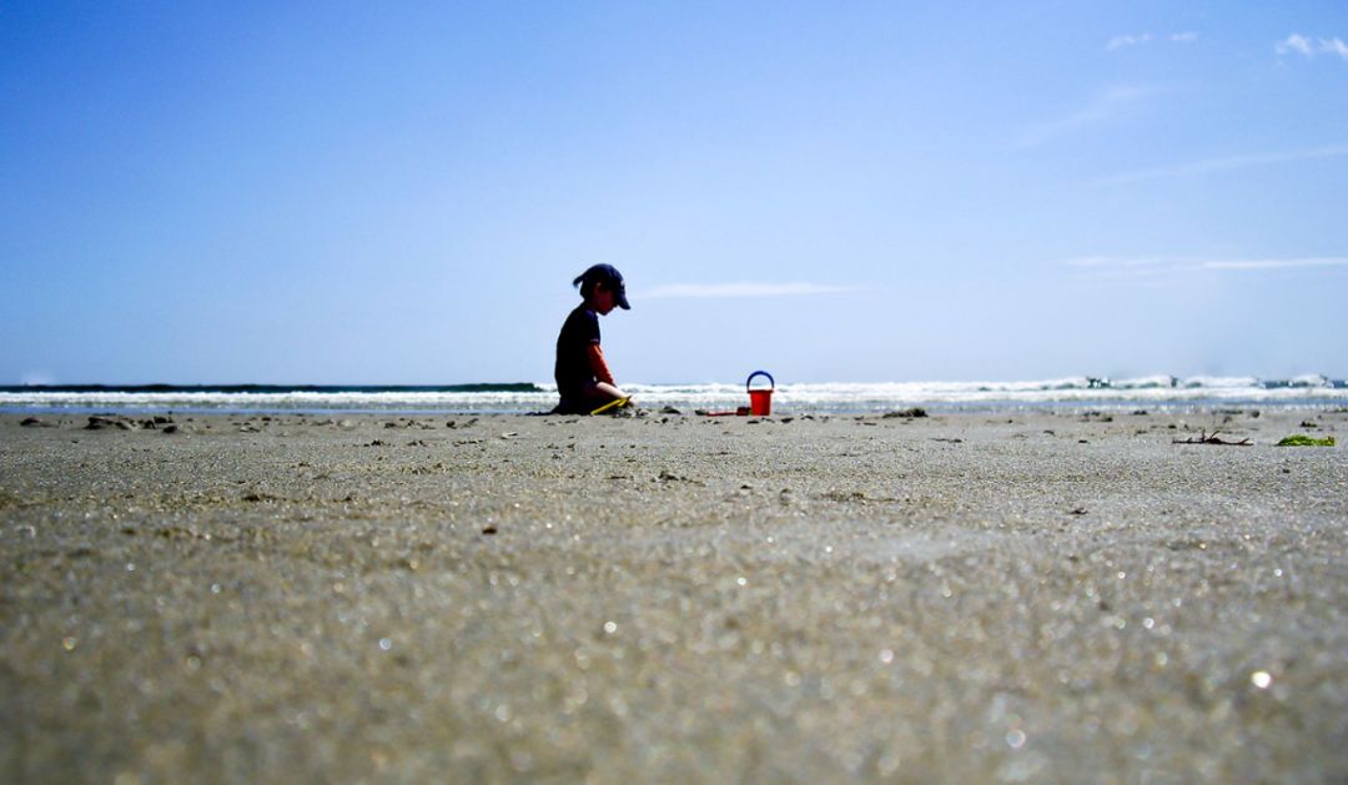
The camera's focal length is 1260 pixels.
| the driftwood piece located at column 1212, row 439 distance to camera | 395.2 cm |
